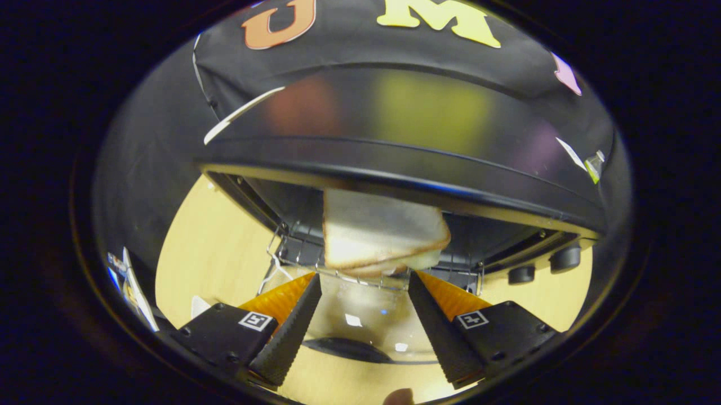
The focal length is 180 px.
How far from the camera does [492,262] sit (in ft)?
0.466

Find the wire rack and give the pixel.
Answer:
[293, 250]

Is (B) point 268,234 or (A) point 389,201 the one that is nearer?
(A) point 389,201

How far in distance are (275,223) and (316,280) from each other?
3.95 inches

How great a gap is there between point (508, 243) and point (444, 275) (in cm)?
8.7

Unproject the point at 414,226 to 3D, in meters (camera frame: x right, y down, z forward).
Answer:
(0.036, 0.018, 0.128)

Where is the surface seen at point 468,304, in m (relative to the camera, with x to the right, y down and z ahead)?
(0.063, 0.070, 0.081)

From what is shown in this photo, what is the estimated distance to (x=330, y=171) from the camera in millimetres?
68

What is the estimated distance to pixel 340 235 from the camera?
5.12 inches

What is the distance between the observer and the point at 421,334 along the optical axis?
0.152 m

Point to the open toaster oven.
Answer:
(394,152)

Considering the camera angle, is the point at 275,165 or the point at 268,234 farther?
the point at 268,234

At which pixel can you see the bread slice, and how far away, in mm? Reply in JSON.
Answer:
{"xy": [383, 234], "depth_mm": 128}

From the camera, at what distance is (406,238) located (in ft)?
0.407

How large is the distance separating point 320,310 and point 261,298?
0.121 m

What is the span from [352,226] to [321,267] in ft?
0.378

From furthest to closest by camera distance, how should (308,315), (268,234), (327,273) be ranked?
(268,234) > (327,273) > (308,315)

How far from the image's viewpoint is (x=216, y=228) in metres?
0.253

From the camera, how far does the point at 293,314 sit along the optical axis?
0.080 m

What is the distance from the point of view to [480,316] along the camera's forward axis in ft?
0.191
